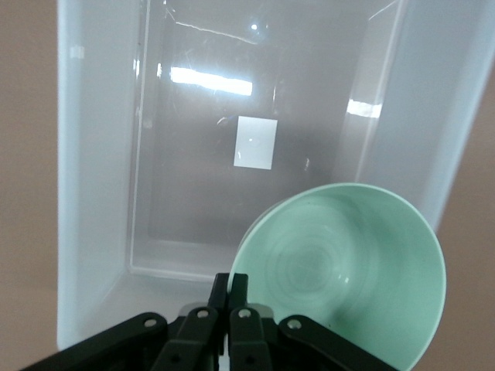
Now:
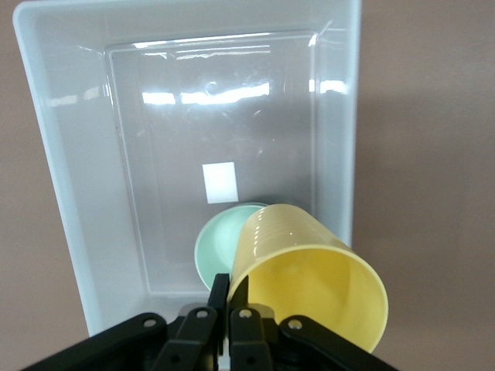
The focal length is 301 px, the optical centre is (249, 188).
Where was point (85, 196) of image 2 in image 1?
[89, 114]
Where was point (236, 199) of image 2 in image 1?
[269, 167]
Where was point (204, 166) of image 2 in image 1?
[241, 118]
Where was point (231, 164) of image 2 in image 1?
[274, 122]
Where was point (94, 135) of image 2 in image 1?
[113, 38]
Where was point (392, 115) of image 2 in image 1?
hidden
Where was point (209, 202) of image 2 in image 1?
[235, 164]
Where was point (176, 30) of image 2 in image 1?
out of view
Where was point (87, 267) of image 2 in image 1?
[72, 213]
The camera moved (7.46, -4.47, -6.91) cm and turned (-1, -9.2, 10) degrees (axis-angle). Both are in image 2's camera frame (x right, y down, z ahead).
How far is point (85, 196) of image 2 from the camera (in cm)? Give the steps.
Match in image 1: (89, 114)
Lens distortion: small
With the camera's turn undone = (89, 114) rotated by (1, 9.2, -10) degrees = (136, 137)
Parallax in y = 137 - 196 = -59 px
Pixels from centre = 137 - 188 = -51 px
Depth = (focal length * move down - pixels from centre * move ahead) / parallax = (301 * (-4.47) - (-51) * (-6.91)) / (-59) = (-1345.47 - 352.41) / (-59) = -1697.88 / (-59) = 28.8 cm
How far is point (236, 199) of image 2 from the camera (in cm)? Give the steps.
Match in image 1: (269, 167)
Lens distortion: small
With the camera's turn undone = (269, 167) rotated by (1, 9.2, -10) degrees = (314, 154)
Parallax in x = 314 - 236 = 78 px
Pixels from centre = 314 - 249 = 65 px
Depth = (focal length * move right - pixels from centre * move ahead) / parallax = (301 * 7.46 - 65 * (-6.91)) / 78 = (2245.46 - (-449.15)) / 78 = 2694.61 / 78 = 34.5 cm
